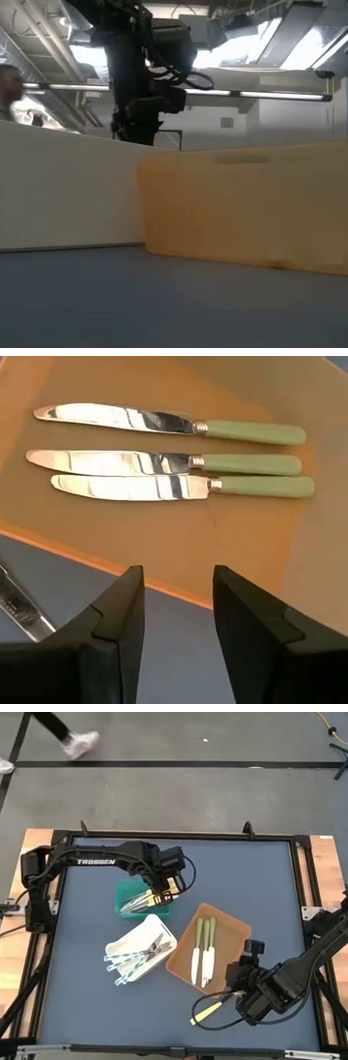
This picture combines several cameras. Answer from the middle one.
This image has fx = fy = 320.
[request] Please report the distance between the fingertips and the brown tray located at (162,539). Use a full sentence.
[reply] Right now, the brown tray located at (162,539) is 4.9 in from the gripper tips.
